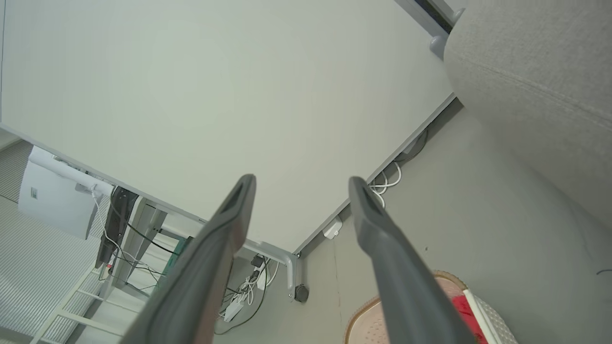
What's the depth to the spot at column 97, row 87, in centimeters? Its depth is about 66.9 cm.
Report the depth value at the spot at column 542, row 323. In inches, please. 13.9 in or so.
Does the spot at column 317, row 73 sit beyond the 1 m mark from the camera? No
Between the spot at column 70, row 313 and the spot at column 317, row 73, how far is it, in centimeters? approx 255.5 cm
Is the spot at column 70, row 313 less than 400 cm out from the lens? Yes
